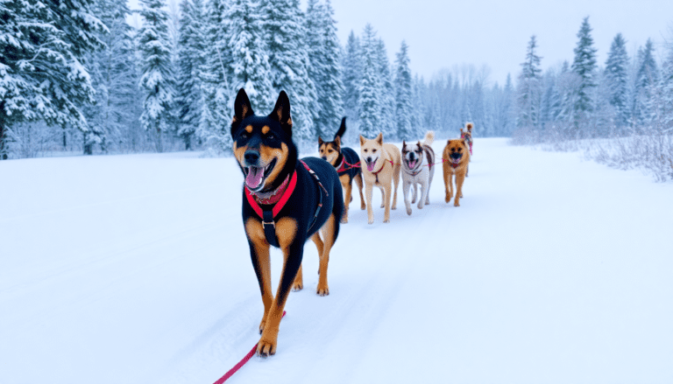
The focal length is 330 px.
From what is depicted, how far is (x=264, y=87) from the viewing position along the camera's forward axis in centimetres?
1953

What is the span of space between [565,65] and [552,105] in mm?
9026

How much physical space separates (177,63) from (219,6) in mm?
10196

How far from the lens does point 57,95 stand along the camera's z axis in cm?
1362

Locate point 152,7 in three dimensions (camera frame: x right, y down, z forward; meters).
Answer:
(-13.88, -13.92, 24.91)

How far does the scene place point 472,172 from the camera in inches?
475

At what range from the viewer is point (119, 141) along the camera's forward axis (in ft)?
96.4

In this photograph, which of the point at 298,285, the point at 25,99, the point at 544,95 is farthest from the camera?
the point at 544,95

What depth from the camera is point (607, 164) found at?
1007 centimetres

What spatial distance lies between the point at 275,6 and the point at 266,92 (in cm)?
642

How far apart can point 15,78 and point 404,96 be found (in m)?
40.5

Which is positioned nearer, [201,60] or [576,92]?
[201,60]

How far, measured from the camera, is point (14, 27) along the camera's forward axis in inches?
468

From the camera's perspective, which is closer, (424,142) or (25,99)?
(424,142)

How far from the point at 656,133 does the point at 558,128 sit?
77.1ft

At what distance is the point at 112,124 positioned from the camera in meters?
26.9

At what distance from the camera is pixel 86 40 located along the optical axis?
48.3ft

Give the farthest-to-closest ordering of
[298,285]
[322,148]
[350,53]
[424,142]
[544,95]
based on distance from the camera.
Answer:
[544,95] > [350,53] > [424,142] > [322,148] > [298,285]

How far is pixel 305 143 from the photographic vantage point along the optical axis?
23.5m

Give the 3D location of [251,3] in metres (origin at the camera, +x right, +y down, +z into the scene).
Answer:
(-4.90, -10.92, 19.19)

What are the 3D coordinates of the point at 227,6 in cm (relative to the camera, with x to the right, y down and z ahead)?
(-672, -1145, 2039)

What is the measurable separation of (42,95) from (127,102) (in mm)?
20272
